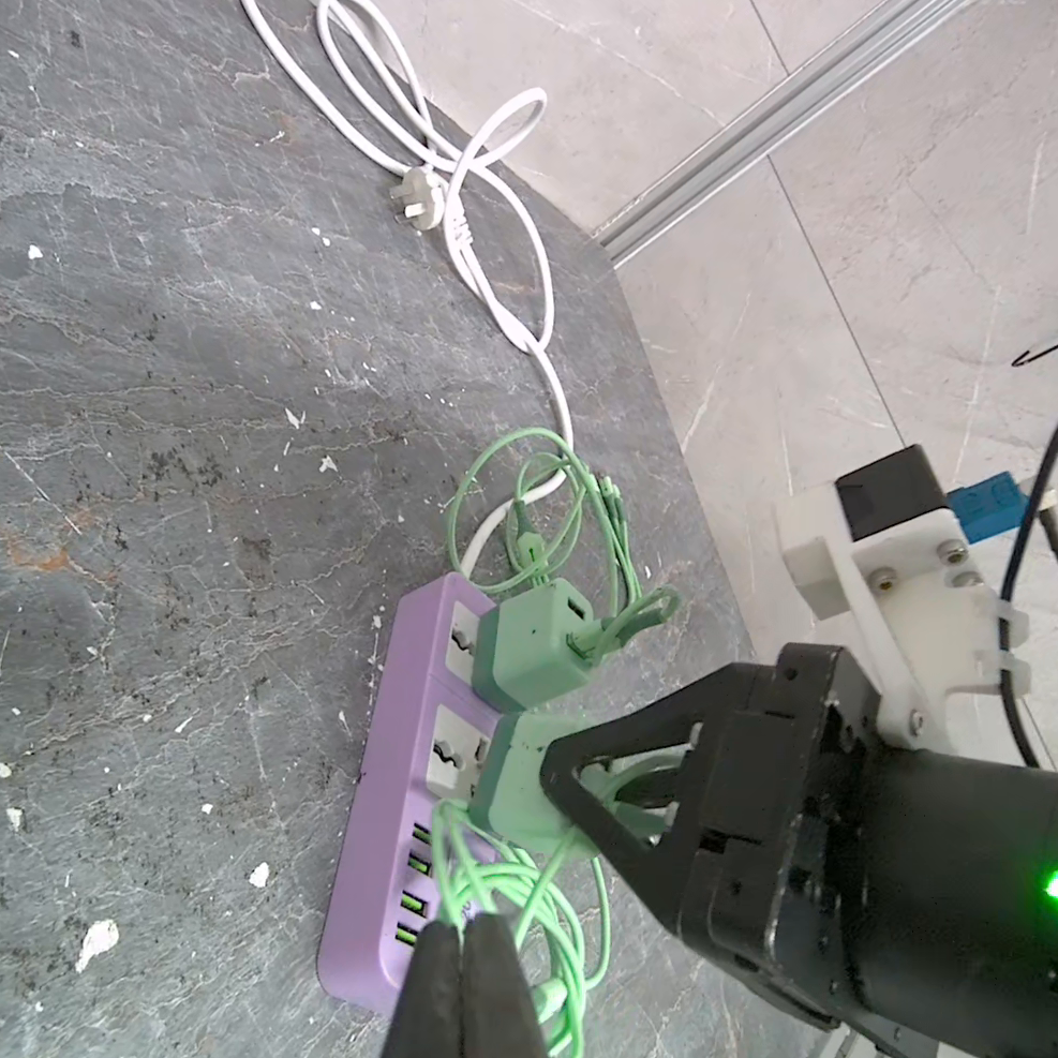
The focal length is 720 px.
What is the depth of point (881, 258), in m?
0.70
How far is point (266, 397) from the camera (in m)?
0.32
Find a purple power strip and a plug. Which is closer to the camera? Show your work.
Purple power strip: pixel (434, 723), depth ≈ 27.9 cm
Plug: pixel (419, 192), depth ≈ 46.7 cm
Compare the depths: 27.9 < 46.7
Answer: purple power strip
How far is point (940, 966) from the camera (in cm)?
14.0
